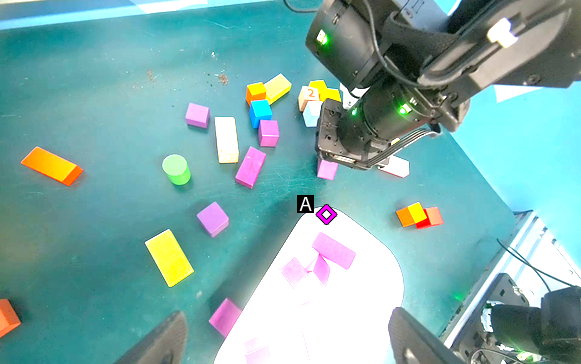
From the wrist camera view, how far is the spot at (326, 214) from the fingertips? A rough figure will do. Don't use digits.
One hundred ninety-one millimetres

